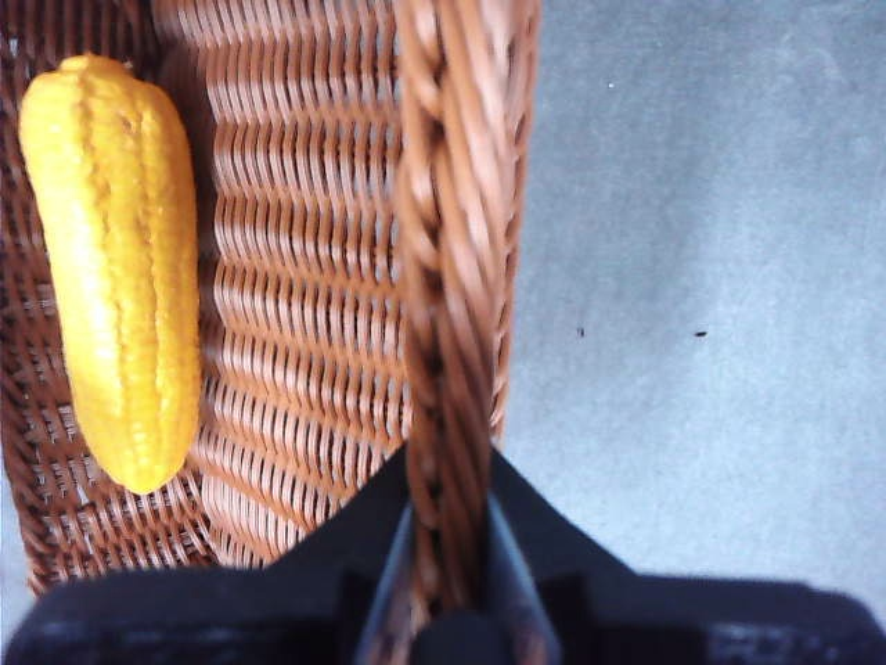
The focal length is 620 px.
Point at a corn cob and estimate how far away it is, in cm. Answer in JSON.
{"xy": [119, 270], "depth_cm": 19.1}
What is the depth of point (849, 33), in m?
0.265
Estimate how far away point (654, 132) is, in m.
0.282
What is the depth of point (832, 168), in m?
0.272
